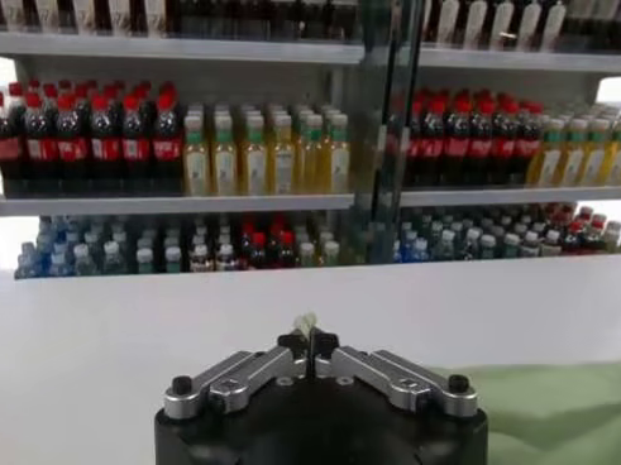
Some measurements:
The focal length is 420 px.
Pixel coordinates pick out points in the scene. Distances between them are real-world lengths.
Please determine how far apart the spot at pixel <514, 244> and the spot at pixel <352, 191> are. They're about 53.9 centimeters apart.
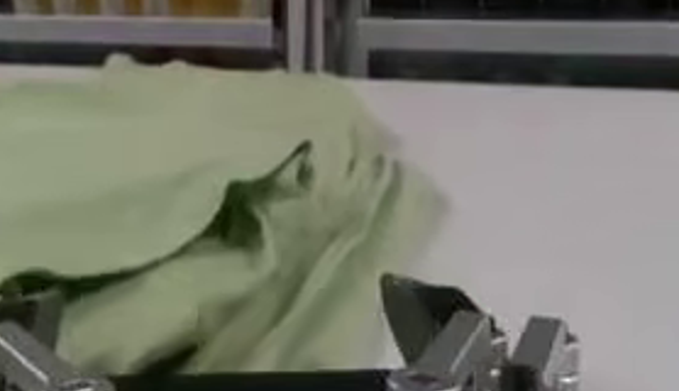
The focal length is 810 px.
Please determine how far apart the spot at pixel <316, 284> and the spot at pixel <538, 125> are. They're about 22.4 centimeters apart.
